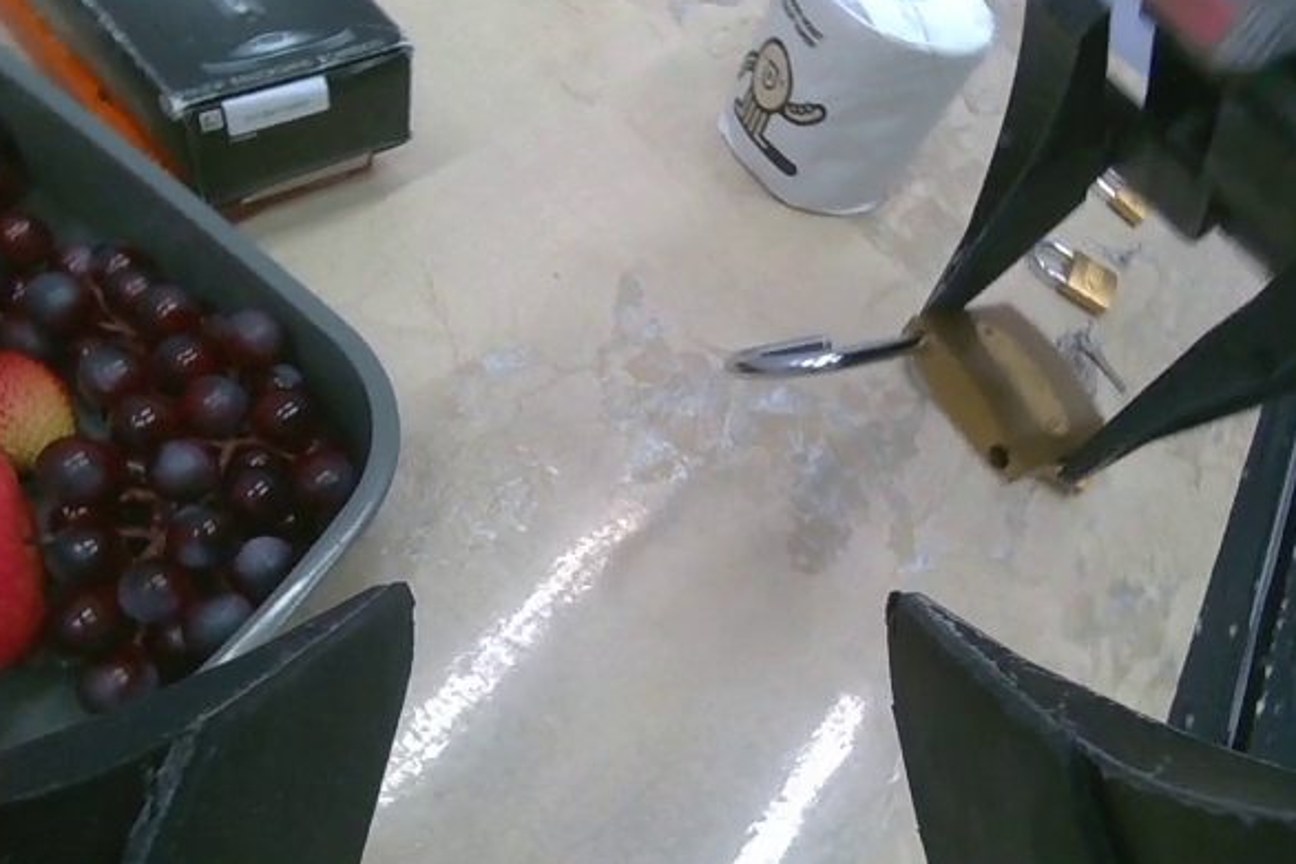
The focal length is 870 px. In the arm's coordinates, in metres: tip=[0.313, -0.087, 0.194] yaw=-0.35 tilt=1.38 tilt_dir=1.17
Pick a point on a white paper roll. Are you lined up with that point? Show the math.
White paper roll: pixel (874, 34)
Spot straight below the gripper: (532, 802)
Error right in the picture ≈ 0.118 m
Error up in the picture ≈ 0.327 m
Picture right, in the arm's axes = (cos(yaw), sin(yaw)) = (cos(-0.35), sin(-0.35)) = (0.939, -0.343)
Picture up, in the arm's axes = (-sin(yaw), cos(yaw)) = (0.343, 0.939)
Move = error right × picture right + error up × picture up = 0.118 × (0.939, -0.343) + 0.327 × (0.343, 0.939) = (0.223, 0.267) m
Target = tip + move = (0.313, -0.087) + (0.223, 0.267) = (0.536, 0.180) m
Distance to move = √(0.223² + 0.267²) = 0.348 m
Lined up (within 0.02 m)? 0.348 ≥ 0.02, so no
